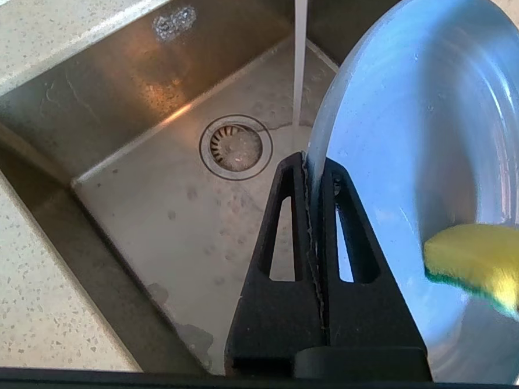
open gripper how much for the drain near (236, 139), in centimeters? 11.5
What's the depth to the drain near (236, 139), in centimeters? 62.2
